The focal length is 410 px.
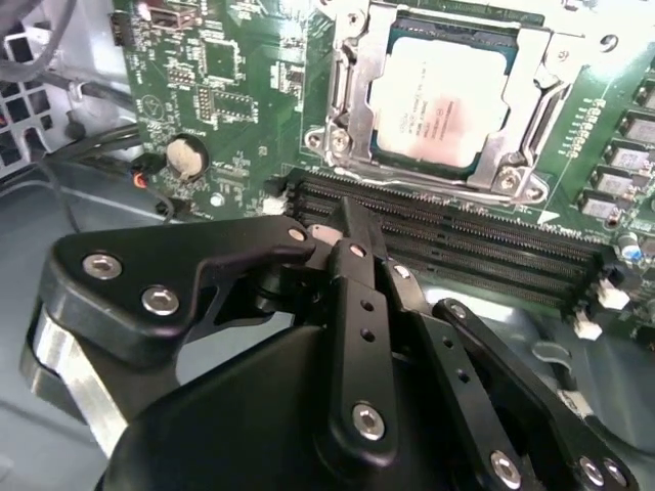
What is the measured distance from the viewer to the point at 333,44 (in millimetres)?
150

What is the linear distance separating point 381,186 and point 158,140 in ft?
0.391

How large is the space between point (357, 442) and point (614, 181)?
0.141m

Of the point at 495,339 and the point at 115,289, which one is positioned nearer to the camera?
the point at 115,289

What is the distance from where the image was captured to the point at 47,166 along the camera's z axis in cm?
22.9

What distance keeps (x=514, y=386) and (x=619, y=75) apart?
0.355ft

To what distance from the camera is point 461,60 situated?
13.7cm

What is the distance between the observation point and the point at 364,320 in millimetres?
89

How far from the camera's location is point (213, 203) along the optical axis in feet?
0.725

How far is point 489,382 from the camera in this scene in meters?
0.105

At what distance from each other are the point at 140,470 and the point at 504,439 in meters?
0.061

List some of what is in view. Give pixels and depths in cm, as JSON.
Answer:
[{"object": "cpu", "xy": [440, 96], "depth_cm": 14.6}, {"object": "coin battery", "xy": [185, 154], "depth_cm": 20.2}]

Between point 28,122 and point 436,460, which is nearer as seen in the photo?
point 436,460

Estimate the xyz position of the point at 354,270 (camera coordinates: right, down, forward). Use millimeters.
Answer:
(8, 8, 111)

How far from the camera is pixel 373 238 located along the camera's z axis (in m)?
0.141

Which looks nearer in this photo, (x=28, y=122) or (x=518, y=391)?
(x=518, y=391)

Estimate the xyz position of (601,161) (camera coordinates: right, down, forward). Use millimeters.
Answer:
(102, -30, 149)

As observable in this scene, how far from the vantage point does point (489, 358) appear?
0.106 meters
